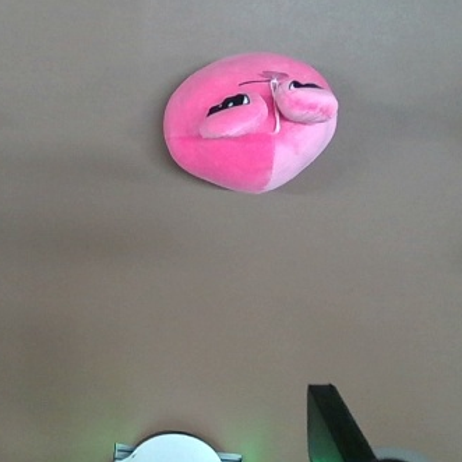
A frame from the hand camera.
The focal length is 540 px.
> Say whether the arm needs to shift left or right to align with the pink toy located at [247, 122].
Right.
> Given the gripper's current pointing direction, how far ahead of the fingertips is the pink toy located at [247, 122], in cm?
Roughly 34.4 centimeters.
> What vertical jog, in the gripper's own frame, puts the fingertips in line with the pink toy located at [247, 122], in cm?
9.0 centimeters up.
